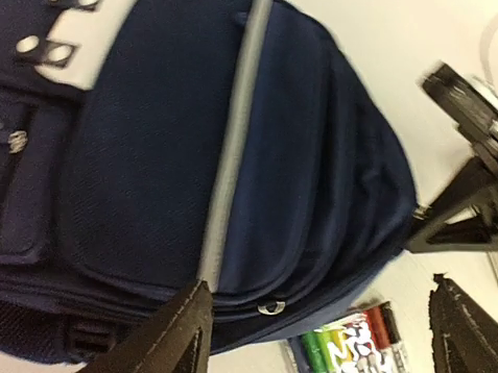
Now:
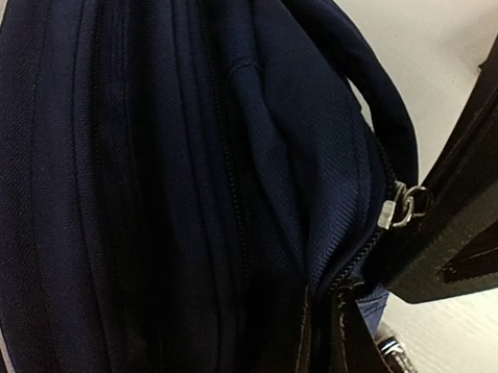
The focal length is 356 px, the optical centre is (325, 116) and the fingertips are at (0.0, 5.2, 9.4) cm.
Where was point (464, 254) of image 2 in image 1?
[437, 235]
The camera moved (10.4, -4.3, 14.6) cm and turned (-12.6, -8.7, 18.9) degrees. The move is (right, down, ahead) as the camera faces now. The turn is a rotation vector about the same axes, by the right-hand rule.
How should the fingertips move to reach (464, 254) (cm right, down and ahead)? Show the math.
Match in image 1: (437, 235)
Lens distortion: significant, but it mostly cancels in the depth
With the camera's turn undone = (437, 235) rotated by (12.6, 8.7, -18.9) degrees = (515, 107)
Shift in y = 107 − 254 = -147 px
Pixels from centre = 107 − 116 = -9 px
Depth = (focal length × move down − pixels from centre × move ahead) / shift = (356 × (-4.3) − (-9) × 14.6) / (-147) = (-1530.8 − (-131.4)) / (-147) = -1399.4 / (-147) = 9.5 cm
Right of the camera ≈ 4.1 cm
Down from the camera ≈ 4.1 cm
Offset = (right, down, depth) − fingertips = (4.1, 4.1, 9.5) − (0.0, 5.2, 9.4) = (4.1, -1.1, 0.1) cm
Is that point where the fingertips would close? maybe
